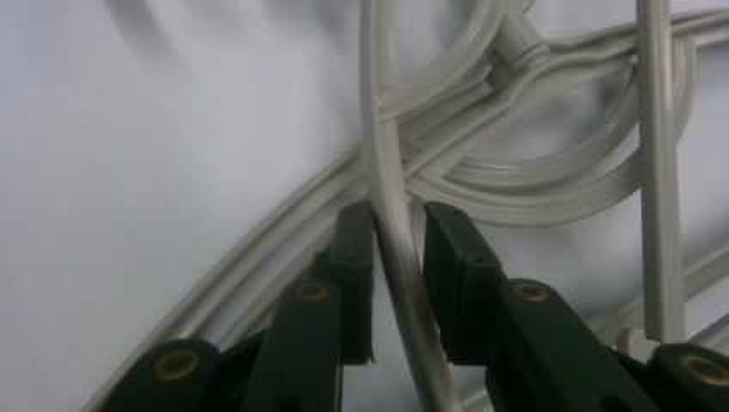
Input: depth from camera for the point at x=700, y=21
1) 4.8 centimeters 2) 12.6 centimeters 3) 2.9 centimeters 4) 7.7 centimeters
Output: 2
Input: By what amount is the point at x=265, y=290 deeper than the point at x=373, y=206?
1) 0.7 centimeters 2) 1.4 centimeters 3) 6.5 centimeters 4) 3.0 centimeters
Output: 4
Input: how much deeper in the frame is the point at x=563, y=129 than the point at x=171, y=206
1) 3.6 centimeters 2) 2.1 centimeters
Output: 2
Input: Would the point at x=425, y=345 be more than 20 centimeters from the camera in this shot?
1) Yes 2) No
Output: 2
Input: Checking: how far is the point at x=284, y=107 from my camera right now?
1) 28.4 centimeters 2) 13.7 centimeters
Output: 2
